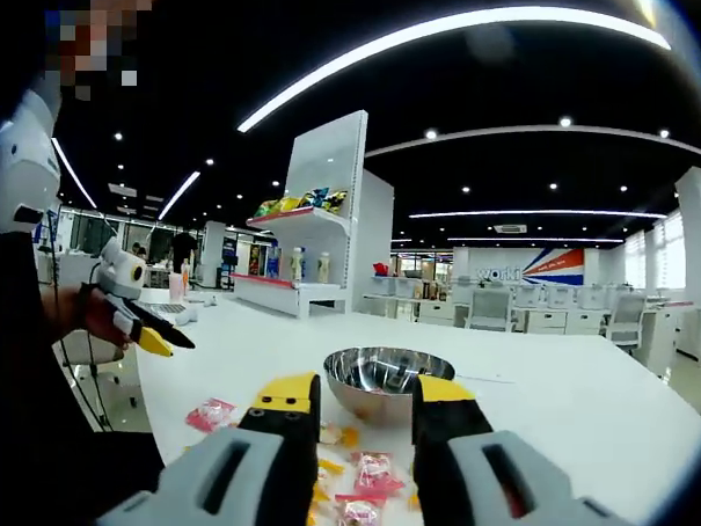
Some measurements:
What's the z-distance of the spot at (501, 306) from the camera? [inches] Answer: 78 inches
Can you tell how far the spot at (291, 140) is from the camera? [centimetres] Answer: 323 centimetres
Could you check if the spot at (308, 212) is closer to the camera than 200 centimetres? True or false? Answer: true
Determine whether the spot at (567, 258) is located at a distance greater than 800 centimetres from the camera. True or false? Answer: false
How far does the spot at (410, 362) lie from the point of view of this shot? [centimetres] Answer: 40 centimetres
